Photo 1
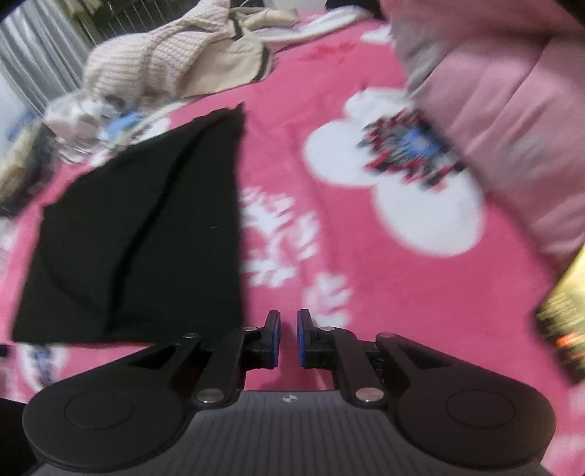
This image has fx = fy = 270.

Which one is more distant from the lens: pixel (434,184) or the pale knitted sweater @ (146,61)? pale knitted sweater @ (146,61)
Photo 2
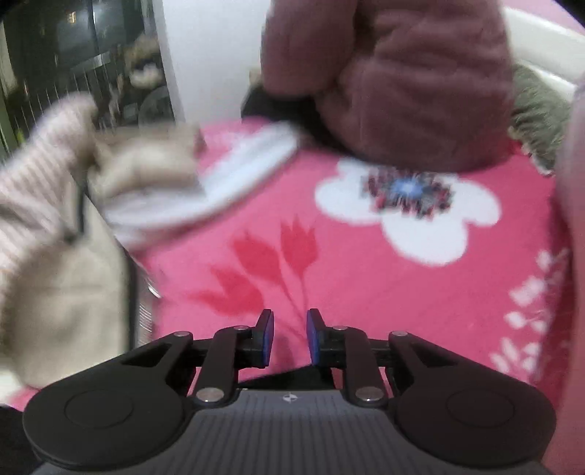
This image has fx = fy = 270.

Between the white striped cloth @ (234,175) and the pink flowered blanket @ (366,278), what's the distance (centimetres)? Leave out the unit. 20.5
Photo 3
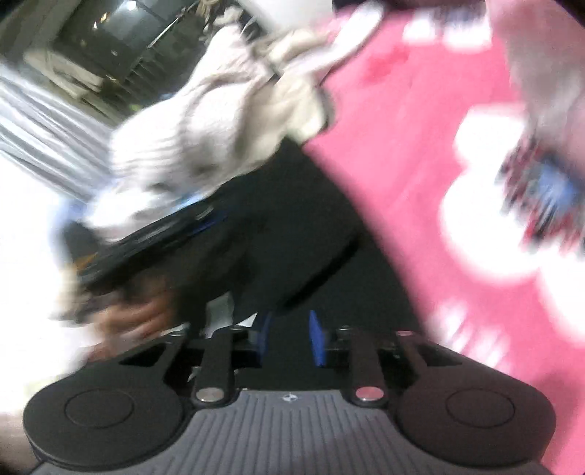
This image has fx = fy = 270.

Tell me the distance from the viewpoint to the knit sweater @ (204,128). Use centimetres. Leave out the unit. 35.4
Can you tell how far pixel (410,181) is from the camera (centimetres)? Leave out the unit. 22.9
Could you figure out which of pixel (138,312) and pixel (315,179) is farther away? pixel (315,179)
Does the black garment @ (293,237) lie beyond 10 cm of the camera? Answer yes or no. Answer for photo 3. Yes.
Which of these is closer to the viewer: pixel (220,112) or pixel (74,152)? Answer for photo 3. pixel (220,112)
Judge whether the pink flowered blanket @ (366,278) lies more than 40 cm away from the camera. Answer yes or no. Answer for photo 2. No.
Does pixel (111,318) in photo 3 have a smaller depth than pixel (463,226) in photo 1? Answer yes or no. No.
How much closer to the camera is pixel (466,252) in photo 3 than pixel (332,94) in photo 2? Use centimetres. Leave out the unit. 17.7
